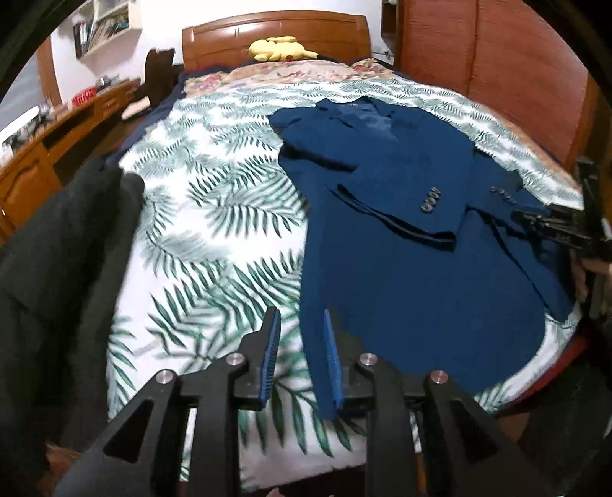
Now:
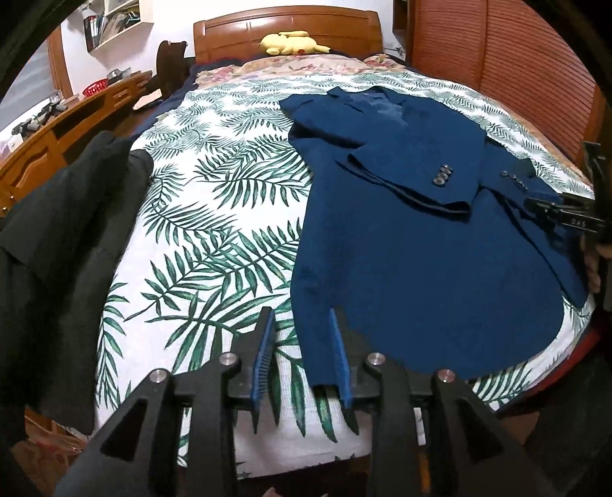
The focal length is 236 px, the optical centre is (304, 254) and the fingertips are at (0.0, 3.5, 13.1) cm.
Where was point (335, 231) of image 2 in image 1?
[327, 264]
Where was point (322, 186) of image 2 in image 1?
[313, 215]
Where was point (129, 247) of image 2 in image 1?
[127, 279]
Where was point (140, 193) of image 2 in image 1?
[133, 218]
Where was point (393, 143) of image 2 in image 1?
[382, 164]
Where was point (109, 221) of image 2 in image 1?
[106, 254]
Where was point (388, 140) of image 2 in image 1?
[377, 161]
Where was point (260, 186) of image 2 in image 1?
[252, 213]
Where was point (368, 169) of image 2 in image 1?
[357, 198]
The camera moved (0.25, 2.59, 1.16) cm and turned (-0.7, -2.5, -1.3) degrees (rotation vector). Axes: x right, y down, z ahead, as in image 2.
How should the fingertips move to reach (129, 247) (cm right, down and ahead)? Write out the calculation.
Match in image 1: (127, 279)
Lens distortion: too large to triangulate
Depth by eye ≈ 18.4 cm
Right of the camera ≈ -17.2 cm
Down from the camera ≈ -0.7 cm
From the fingertips = (right, down, depth) - fingertips = (-17.2, -0.7, 18.4) - (0.0, 3.5, 13.1) = (-17.2, -4.2, 5.3) cm
Would the fingertips close on that exact spot? no
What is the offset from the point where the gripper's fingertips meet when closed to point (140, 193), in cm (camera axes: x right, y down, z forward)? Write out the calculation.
Match in image 1: (133, 218)
Lens distortion: too large to triangulate
Depth by eye ≈ 23.9 cm
Right of the camera ≈ -20.9 cm
Down from the camera ≈ -7.8 cm
From the fingertips = (right, down, depth) - fingertips = (-20.9, -7.8, 23.9) - (0.0, 3.5, 13.1) = (-20.9, -11.3, 10.8) cm
Would the fingertips close on that exact spot? no
